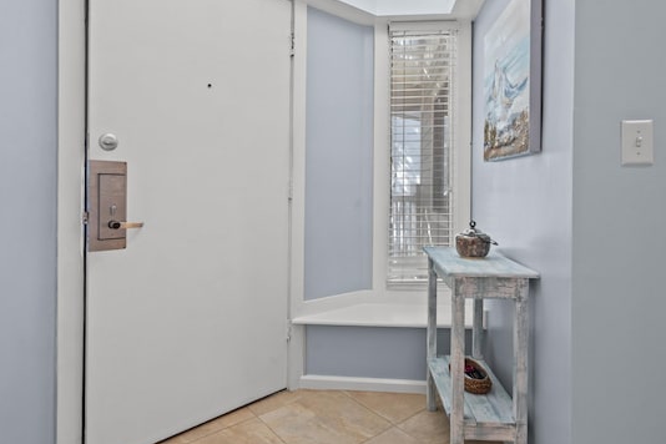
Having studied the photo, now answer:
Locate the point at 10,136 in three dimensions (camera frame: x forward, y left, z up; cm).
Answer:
(124, 101, 27)

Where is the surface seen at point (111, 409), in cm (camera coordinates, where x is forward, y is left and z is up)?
(158, 85, -72)

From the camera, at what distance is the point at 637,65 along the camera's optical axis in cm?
105

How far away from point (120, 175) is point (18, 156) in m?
0.33

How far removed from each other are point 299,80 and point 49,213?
1295mm

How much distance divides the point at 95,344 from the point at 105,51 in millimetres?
1103

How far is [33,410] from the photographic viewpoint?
1.38 metres

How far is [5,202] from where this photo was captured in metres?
1.23

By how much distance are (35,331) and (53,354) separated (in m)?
0.13

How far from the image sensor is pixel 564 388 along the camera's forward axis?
1169 millimetres

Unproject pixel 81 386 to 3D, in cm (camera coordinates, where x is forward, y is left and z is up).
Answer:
(152, 93, -61)

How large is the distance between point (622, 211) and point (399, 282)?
4.66 feet

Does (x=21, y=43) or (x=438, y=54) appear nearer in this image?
(x=21, y=43)

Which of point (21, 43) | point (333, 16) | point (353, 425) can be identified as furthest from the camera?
point (333, 16)

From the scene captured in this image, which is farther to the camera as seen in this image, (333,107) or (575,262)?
(333,107)

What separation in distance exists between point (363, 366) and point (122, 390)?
3.73 feet

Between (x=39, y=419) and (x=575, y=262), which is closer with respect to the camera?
(x=575, y=262)

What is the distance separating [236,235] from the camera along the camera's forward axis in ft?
6.25

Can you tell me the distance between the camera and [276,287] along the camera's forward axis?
2074 millimetres

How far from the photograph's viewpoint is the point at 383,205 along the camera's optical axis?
93.1 inches

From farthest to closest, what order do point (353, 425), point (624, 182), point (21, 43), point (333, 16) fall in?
point (333, 16), point (353, 425), point (21, 43), point (624, 182)

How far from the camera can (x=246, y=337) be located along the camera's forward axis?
1964 mm
